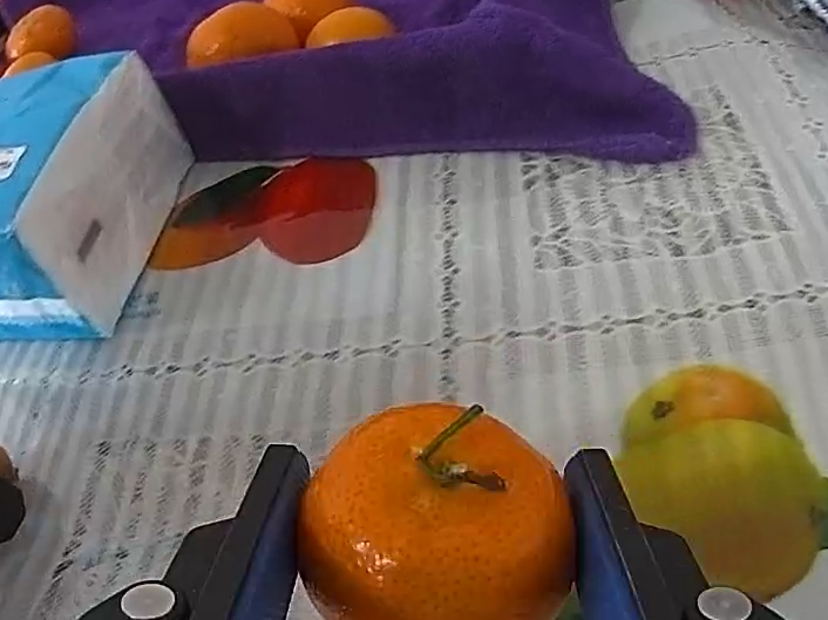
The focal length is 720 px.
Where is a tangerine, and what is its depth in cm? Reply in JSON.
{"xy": [432, 519], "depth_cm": 9.4}
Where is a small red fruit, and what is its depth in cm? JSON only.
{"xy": [320, 202], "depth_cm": 23.1}
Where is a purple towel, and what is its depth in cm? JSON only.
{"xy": [503, 59], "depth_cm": 21.7}
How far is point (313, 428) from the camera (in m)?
0.174
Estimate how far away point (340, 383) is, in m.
0.181
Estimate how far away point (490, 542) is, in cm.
9.3
